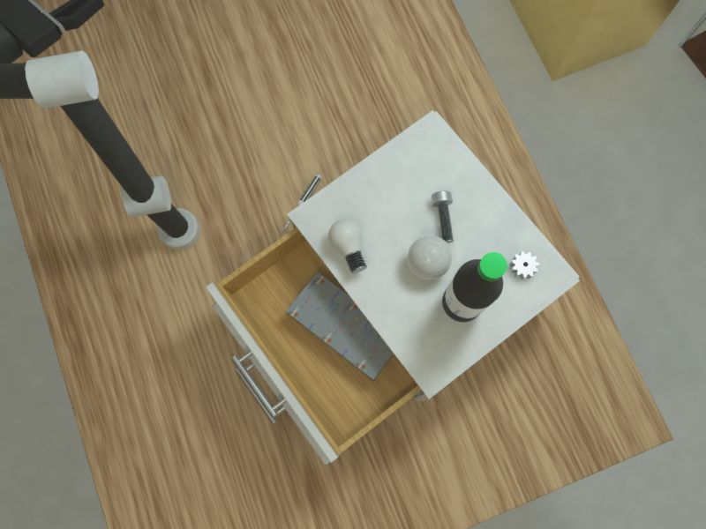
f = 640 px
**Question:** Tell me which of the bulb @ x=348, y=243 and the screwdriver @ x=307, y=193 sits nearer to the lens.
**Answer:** the bulb

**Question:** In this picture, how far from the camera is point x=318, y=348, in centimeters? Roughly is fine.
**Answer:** approx. 102 cm

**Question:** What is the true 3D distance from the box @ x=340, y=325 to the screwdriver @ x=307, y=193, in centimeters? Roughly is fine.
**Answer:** approx. 31 cm

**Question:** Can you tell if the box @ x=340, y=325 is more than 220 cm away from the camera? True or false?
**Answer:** false

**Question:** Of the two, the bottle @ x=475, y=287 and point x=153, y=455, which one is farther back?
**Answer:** point x=153, y=455

